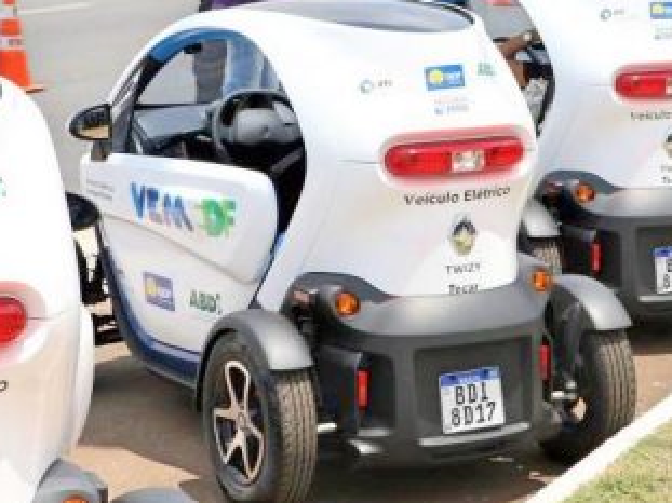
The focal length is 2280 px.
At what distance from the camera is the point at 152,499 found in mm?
5011

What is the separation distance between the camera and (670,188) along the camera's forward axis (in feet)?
30.3

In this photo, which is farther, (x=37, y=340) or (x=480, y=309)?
(x=480, y=309)

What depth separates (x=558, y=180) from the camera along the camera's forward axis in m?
9.30

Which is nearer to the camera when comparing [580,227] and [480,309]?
[480,309]

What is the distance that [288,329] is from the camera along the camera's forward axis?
23.3ft

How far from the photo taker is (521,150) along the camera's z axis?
294 inches

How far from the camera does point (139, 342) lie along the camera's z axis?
27.6 ft

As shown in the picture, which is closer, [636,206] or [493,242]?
[493,242]

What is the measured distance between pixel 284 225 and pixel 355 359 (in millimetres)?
746

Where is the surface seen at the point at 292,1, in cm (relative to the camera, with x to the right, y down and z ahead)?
(-15, -88, 798)

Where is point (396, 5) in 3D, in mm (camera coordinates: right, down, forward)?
(207, -844, 7804)

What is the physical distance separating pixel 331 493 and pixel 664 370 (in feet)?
7.16

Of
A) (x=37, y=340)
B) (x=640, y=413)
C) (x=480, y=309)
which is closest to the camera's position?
(x=37, y=340)

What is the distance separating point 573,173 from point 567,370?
5.70ft

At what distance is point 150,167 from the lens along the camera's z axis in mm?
8267

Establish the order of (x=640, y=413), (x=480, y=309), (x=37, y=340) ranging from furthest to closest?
1. (x=640, y=413)
2. (x=480, y=309)
3. (x=37, y=340)

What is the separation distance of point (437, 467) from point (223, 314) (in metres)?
0.90

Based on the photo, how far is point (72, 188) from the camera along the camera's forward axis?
42.9 feet

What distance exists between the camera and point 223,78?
9146mm

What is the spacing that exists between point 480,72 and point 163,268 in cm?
148

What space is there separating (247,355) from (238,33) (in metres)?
1.27

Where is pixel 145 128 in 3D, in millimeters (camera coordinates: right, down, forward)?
(-721, -468, 8680)
